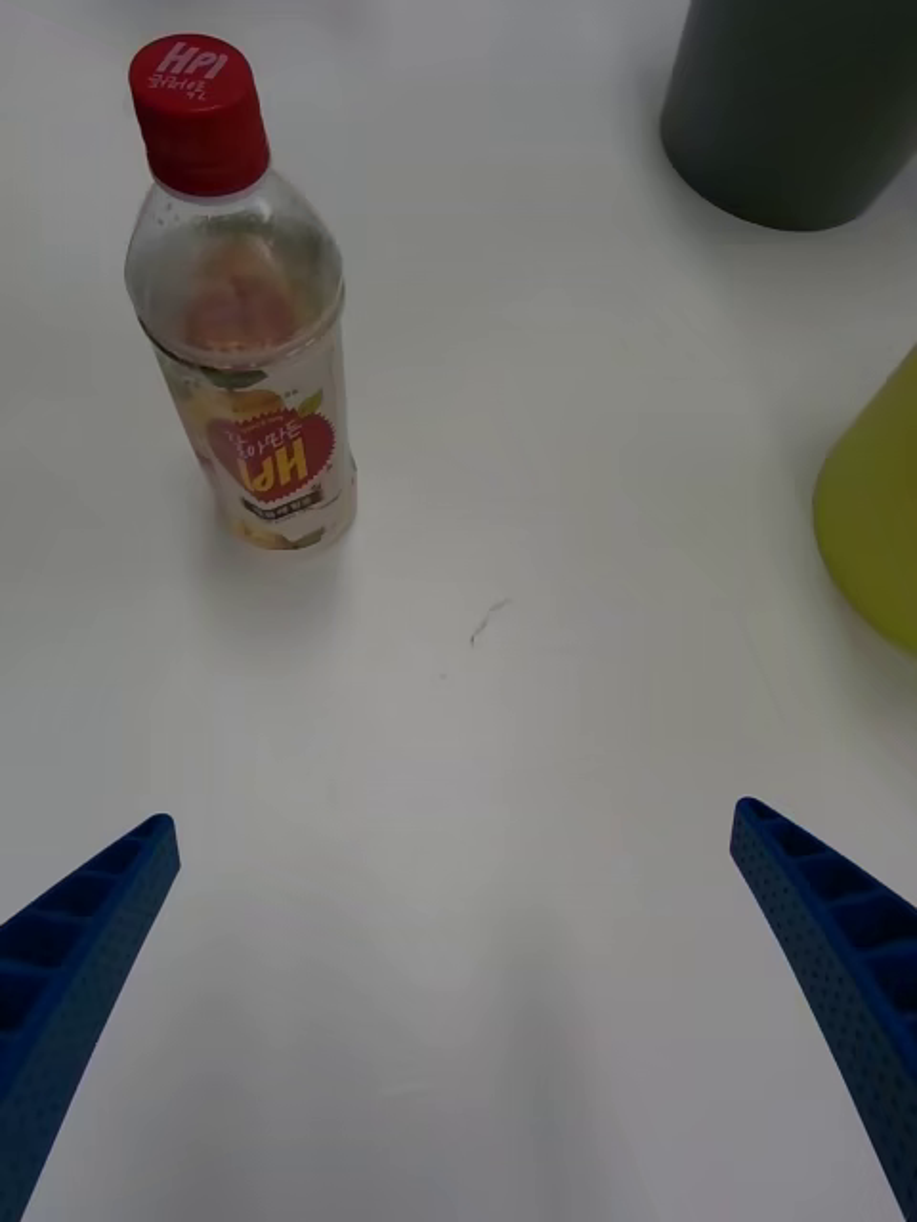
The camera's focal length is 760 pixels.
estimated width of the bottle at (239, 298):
6.4 centimeters
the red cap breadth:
2.9 centimeters
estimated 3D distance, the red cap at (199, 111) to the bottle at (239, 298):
4.9 centimeters
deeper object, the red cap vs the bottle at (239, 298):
the bottle
